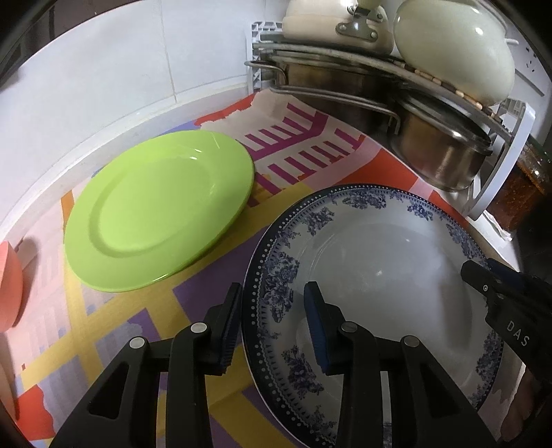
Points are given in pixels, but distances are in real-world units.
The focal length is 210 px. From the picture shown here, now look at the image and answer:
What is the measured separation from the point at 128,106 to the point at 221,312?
12.42 inches

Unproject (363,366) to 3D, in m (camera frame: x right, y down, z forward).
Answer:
(0.030, 0.044, 0.055)

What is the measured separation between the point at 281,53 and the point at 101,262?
326 mm

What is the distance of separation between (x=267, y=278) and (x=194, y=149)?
0.612 ft

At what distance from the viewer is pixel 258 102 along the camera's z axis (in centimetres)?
30.0

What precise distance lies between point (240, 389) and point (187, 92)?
378mm

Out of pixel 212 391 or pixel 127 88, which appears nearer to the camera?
pixel 212 391

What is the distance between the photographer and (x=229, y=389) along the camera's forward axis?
0.328 ft

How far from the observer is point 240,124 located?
0.929ft

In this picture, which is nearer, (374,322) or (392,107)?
(374,322)

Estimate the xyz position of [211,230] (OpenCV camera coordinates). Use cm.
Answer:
(-4.5, -0.3, 15.1)

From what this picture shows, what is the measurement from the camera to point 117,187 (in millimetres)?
198

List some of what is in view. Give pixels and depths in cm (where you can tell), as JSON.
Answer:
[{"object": "blue-and-white floral plate", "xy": [380, 276], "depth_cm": 13.8}, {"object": "green plate", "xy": [159, 214], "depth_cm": 17.7}, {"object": "pink bowl", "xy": [9, 286]}]

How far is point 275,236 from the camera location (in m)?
0.14

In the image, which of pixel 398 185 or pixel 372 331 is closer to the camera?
pixel 372 331

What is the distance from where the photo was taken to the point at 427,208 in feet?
0.53

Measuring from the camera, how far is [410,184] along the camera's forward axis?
20.8 centimetres

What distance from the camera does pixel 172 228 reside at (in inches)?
6.59
